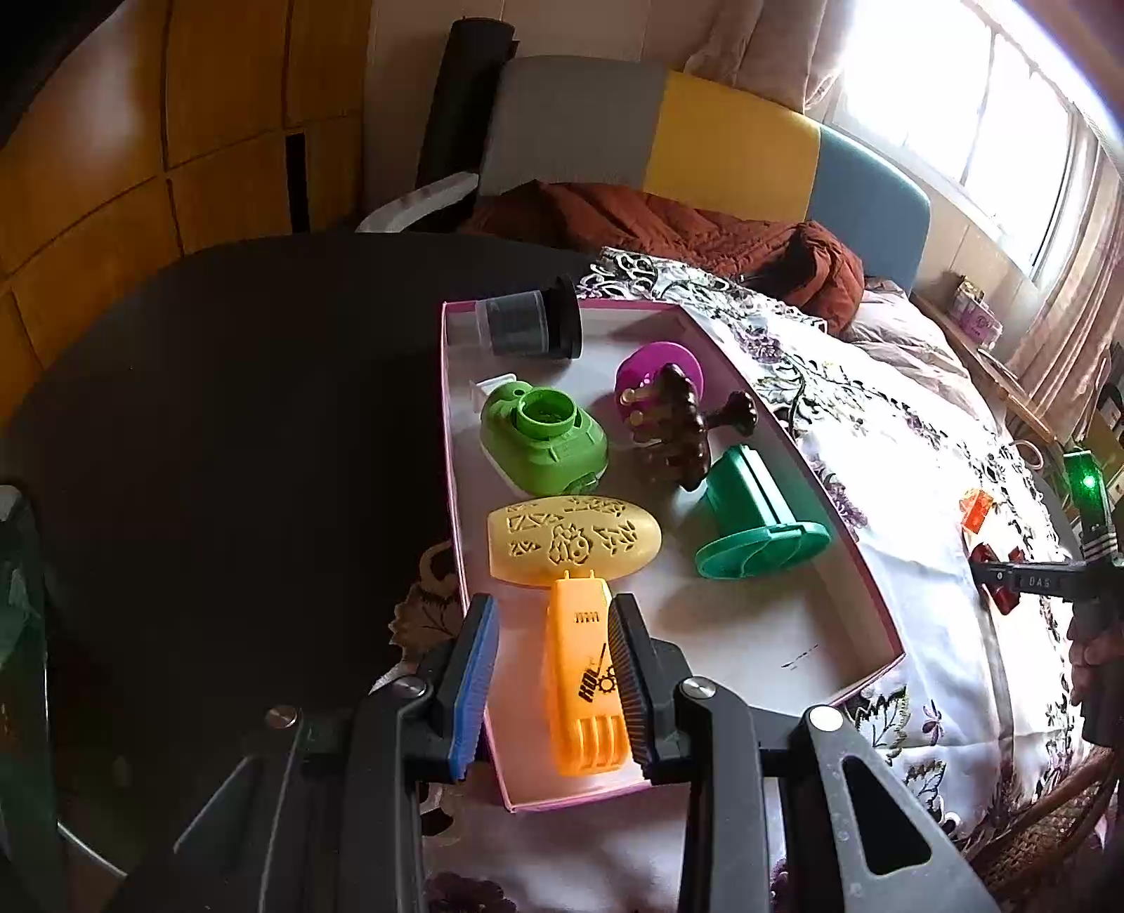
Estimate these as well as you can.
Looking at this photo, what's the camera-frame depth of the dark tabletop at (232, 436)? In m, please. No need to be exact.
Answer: 0.22 meters
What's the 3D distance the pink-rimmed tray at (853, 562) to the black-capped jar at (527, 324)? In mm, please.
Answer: 231 millimeters
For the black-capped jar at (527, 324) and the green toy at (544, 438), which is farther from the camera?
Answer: The black-capped jar
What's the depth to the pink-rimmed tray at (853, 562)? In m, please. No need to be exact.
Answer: 0.18 meters
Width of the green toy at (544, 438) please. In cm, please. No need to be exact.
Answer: 5 centimeters
